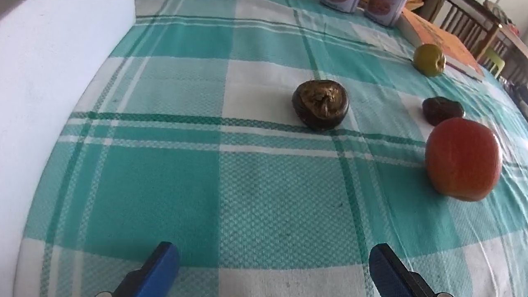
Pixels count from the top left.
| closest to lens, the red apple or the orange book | The red apple |
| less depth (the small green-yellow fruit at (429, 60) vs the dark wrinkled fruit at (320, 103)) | The dark wrinkled fruit |
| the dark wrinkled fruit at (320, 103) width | 0.041 m |
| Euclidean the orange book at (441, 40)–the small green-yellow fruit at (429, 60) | 0.187 m |
